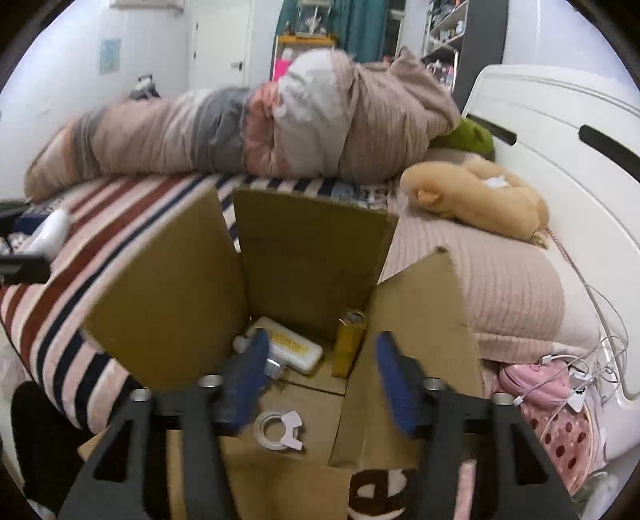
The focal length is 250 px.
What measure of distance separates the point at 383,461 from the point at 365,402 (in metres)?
0.05

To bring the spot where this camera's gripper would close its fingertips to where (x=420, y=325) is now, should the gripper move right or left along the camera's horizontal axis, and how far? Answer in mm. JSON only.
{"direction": "right", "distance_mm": 60}

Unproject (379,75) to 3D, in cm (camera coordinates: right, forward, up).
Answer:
(14.2, 43.8, 47.5)

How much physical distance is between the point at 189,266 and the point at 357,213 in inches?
5.00

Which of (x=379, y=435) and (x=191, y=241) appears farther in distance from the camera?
(x=191, y=241)

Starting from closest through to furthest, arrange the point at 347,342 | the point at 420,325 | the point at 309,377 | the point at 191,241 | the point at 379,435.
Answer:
the point at 379,435 < the point at 420,325 < the point at 191,241 < the point at 347,342 < the point at 309,377

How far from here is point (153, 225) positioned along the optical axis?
0.42m

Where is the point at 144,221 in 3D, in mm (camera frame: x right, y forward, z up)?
(-378, 423, 111)

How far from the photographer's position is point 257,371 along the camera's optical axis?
90mm

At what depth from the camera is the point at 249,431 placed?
0.626ft

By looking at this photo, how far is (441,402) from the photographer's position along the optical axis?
0.203 ft

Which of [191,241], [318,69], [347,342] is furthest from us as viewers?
[318,69]

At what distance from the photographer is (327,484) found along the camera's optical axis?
3.61 inches

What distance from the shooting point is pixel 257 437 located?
0.19 meters

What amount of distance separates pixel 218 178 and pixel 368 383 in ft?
2.06

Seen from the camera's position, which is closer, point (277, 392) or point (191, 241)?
point (191, 241)

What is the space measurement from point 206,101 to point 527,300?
789mm

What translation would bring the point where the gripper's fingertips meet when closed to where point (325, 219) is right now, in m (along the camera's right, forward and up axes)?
(0.003, 0.049, 0.076)

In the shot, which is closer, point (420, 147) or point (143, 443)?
point (143, 443)

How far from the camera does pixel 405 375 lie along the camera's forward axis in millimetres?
78

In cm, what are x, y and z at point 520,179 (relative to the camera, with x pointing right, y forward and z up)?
(47.0, 40.2, 21.9)

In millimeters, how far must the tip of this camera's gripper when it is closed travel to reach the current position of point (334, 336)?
145

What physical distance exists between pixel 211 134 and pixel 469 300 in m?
0.64

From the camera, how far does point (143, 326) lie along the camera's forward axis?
0.388ft

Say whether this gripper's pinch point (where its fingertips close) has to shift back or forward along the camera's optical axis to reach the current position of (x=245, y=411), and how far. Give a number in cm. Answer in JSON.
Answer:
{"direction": "back", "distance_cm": 5.9}

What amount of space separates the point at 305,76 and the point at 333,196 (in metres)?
0.30

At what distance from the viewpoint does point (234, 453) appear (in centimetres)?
10.2
